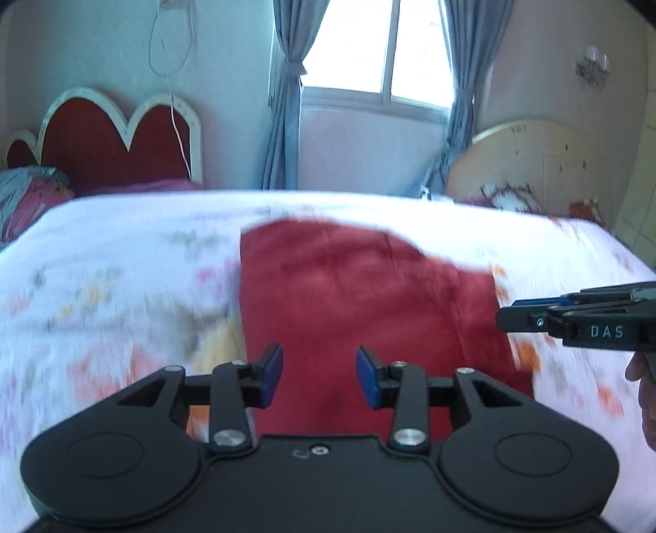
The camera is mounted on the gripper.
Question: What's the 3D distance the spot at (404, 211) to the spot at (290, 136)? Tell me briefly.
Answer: 748 millimeters

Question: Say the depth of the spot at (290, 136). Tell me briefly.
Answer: Somewhere near 1151 millimeters.

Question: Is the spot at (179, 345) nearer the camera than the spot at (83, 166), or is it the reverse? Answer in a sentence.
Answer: That's the spot at (179, 345).

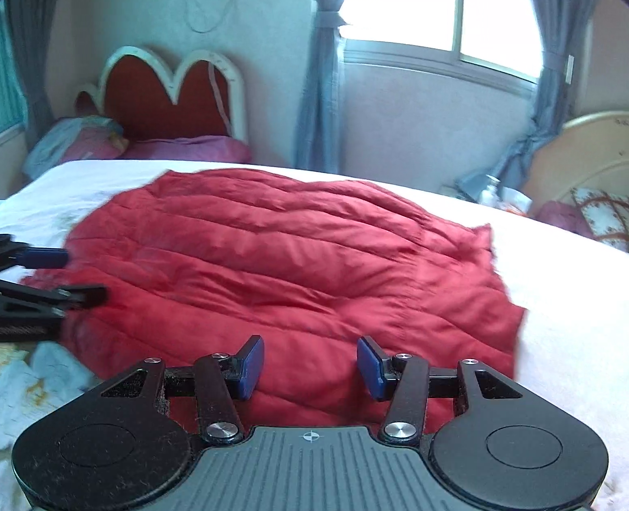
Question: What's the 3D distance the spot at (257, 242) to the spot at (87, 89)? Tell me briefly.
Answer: 2078 millimeters

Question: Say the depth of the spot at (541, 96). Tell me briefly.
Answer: Somewhere near 780 millimeters.

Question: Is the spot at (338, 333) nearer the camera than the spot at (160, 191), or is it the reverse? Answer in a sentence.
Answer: That's the spot at (338, 333).

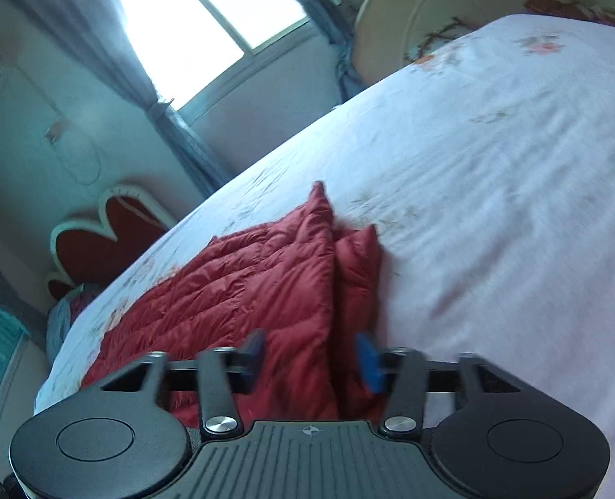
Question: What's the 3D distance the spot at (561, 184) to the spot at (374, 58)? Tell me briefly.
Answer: 1377 millimeters

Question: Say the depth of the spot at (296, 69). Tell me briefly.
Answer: Somewhere near 1322 millimeters.

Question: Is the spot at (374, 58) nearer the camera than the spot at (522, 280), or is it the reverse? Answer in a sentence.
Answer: That's the spot at (522, 280).

